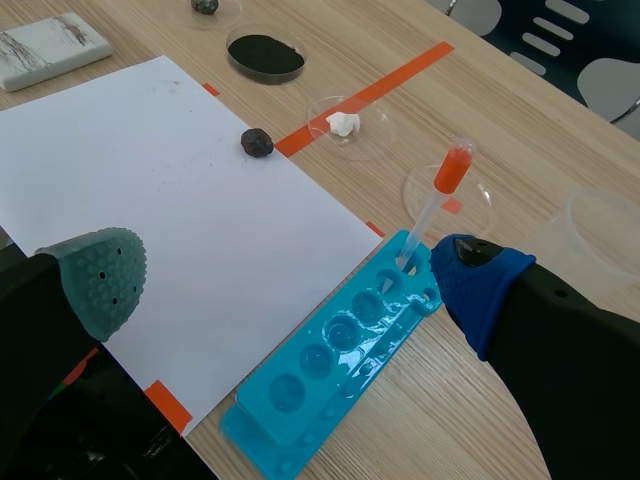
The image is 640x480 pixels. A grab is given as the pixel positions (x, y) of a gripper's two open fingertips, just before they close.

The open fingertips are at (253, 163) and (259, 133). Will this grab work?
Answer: Yes

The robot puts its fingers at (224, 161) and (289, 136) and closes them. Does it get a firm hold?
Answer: Yes

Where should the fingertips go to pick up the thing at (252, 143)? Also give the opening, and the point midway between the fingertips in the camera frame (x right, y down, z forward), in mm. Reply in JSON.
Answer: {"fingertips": [[236, 159], [274, 135]], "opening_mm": 49, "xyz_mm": [-65, -84, 362]}

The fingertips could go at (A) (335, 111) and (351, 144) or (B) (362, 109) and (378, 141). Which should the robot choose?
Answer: A

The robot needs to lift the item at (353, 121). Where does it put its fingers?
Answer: [[311, 130], [373, 124]]

